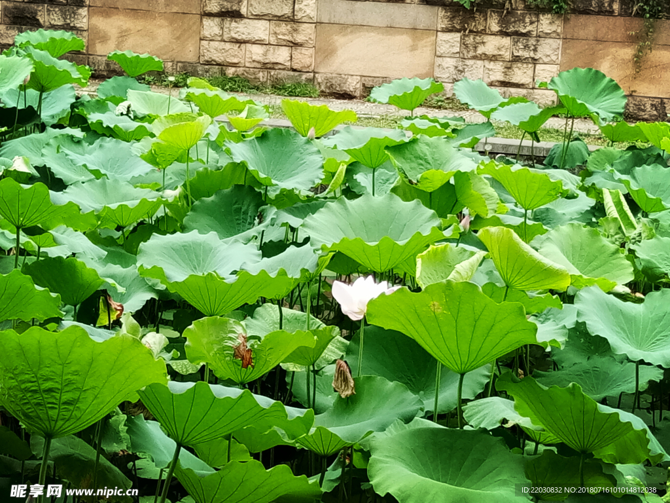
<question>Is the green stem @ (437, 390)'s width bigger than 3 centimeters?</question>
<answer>no</answer>
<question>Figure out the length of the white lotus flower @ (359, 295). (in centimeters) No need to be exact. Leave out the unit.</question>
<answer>19</answer>
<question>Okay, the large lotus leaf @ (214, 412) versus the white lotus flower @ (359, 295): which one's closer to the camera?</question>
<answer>large lotus leaf</answer>
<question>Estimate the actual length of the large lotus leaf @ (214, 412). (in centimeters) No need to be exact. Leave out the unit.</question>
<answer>44</answer>
